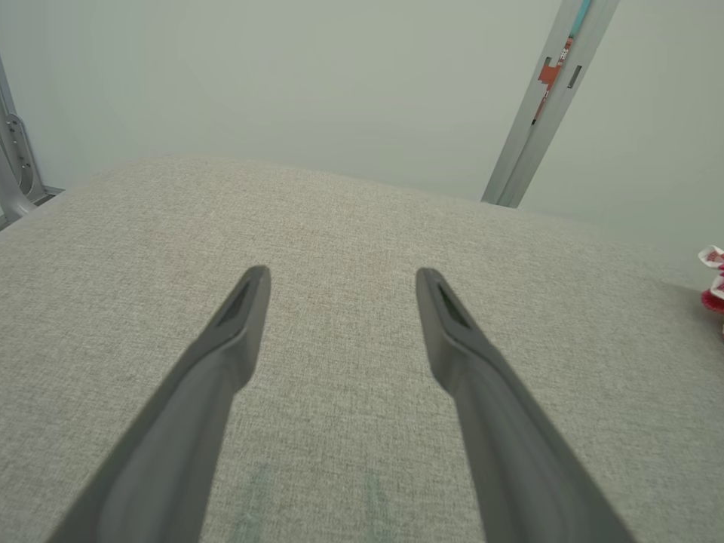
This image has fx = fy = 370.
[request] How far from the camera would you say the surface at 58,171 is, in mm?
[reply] 761
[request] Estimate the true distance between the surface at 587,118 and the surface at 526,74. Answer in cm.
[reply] 13.4
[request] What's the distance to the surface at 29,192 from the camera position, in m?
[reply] 0.762
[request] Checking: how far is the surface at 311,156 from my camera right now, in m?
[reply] 0.707
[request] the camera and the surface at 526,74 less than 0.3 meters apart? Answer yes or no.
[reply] no
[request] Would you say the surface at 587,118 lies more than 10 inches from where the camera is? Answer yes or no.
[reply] yes
